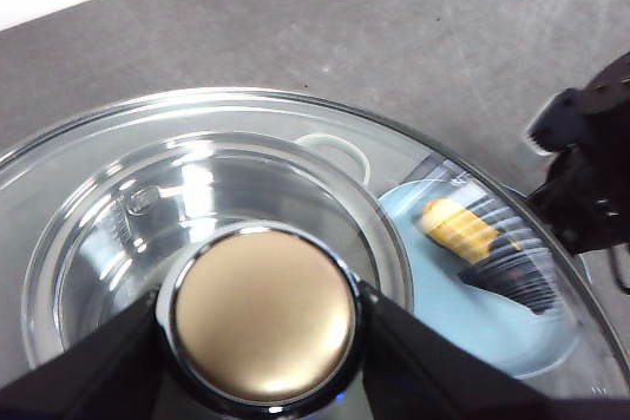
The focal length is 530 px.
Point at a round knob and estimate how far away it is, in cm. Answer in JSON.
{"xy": [264, 309], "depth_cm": 10.4}
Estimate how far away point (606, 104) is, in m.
0.32
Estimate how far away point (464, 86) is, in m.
0.64
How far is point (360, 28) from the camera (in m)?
0.70
